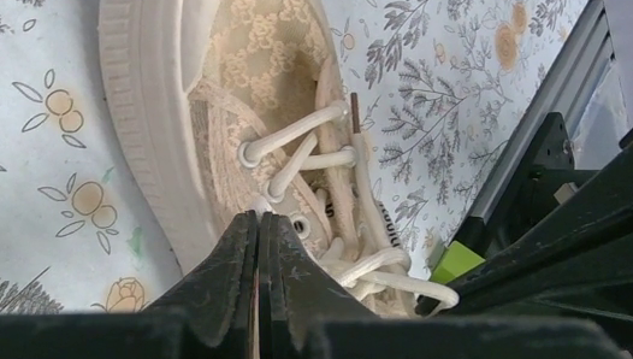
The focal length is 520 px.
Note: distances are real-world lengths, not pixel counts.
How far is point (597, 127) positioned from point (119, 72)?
58.2 cm

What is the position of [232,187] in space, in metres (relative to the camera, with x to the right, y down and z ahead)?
(-0.029, 0.003, 0.175)

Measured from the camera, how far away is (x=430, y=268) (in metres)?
0.364

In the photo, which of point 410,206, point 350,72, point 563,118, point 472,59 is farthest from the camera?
point 563,118

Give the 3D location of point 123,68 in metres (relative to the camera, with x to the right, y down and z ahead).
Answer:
(-0.068, -0.039, 0.175)

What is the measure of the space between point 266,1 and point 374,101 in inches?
5.50

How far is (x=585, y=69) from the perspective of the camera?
0.581m

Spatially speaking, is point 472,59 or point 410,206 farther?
point 472,59

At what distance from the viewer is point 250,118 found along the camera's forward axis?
0.179m

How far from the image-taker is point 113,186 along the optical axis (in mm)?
196

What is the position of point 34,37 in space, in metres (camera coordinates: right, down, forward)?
(-0.100, -0.050, 0.173)

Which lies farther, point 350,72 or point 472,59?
point 472,59

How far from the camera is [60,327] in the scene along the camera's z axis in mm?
32

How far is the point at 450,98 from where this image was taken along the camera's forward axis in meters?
0.381

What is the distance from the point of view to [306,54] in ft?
0.692

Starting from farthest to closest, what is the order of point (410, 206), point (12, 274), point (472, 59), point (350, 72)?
point (472, 59) > point (410, 206) > point (350, 72) > point (12, 274)

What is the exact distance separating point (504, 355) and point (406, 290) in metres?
0.167

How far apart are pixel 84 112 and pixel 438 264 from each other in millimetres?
256

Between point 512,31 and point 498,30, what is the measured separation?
0.082 ft

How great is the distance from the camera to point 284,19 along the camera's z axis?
0.647ft

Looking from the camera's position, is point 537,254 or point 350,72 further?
point 350,72

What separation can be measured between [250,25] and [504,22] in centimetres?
32.3

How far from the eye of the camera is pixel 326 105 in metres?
0.207
